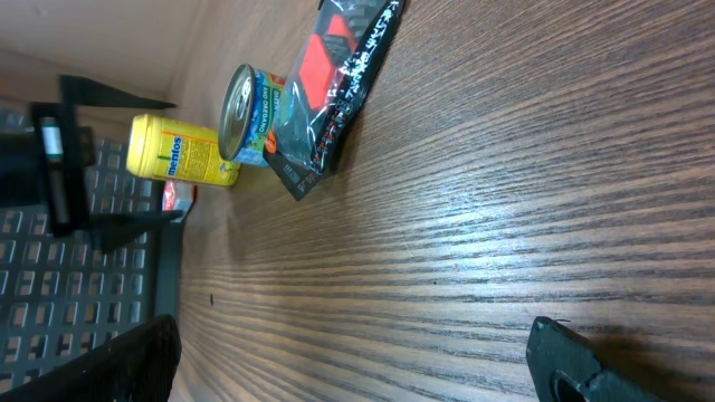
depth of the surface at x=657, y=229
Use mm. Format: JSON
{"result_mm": 86}
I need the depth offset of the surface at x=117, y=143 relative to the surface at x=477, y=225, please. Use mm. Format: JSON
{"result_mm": 412}
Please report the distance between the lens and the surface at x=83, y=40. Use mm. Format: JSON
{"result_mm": 784}
